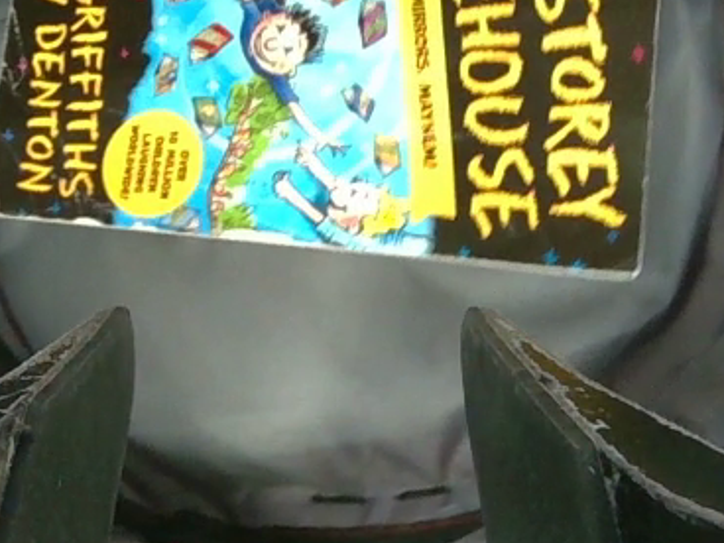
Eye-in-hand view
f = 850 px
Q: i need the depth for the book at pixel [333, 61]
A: 23.7 centimeters
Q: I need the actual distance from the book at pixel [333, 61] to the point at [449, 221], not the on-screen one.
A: 5.6 centimeters
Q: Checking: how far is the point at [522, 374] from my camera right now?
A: 11.1 centimeters
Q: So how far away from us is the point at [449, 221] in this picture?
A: 22.6 centimeters
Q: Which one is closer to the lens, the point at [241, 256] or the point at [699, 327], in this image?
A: The point at [699, 327]
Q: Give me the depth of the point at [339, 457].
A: 25.6 centimeters
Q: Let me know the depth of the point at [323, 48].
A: 23.8 centimeters
